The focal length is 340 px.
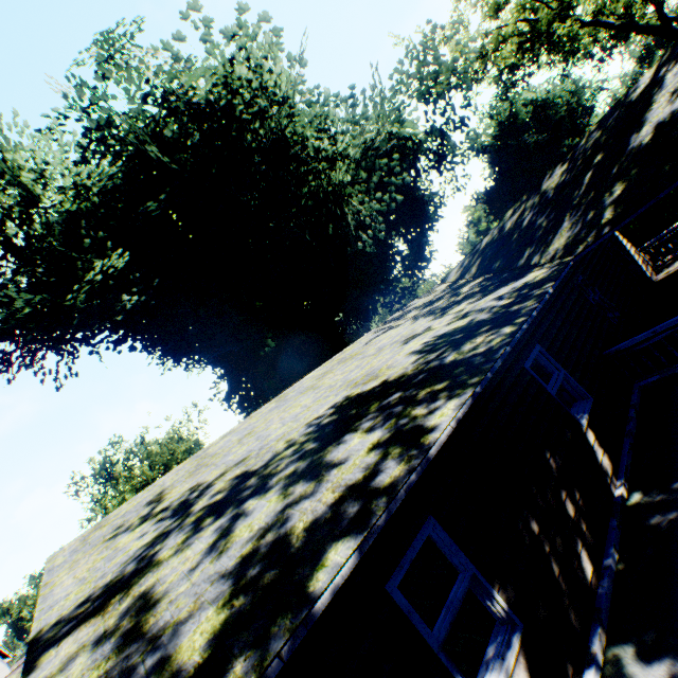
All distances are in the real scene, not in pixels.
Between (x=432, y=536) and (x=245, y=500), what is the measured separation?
7.36 metres

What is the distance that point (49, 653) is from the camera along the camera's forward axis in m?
3.21

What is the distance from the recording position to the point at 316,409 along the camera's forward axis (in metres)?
6.46

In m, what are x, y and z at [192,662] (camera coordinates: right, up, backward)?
(-0.96, -2.12, -2.22)

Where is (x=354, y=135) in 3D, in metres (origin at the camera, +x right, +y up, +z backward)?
(0.83, 11.03, -18.34)

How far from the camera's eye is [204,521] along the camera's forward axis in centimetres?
421

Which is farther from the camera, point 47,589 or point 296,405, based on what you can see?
point 296,405

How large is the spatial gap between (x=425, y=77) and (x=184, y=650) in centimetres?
2171

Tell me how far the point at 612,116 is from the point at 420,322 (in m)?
8.12

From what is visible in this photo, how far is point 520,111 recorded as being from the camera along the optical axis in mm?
68625

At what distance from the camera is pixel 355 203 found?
14602 mm

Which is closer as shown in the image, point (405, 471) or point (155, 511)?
point (405, 471)

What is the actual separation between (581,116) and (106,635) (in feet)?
335

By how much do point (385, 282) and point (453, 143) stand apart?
8.56 meters

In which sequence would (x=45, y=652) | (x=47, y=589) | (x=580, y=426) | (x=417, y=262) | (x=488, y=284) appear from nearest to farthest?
(x=45, y=652), (x=47, y=589), (x=580, y=426), (x=488, y=284), (x=417, y=262)

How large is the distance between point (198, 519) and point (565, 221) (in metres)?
10.2

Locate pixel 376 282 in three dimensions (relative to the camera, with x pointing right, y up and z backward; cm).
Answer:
(236, 355, -2125)

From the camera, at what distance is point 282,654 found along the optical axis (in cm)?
206

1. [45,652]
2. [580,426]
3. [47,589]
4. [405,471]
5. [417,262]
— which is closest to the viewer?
[405,471]

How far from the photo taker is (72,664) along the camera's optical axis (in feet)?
9.36

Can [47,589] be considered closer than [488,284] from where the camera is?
Yes

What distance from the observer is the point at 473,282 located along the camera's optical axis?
11305mm

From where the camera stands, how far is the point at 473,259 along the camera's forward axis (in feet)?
44.8
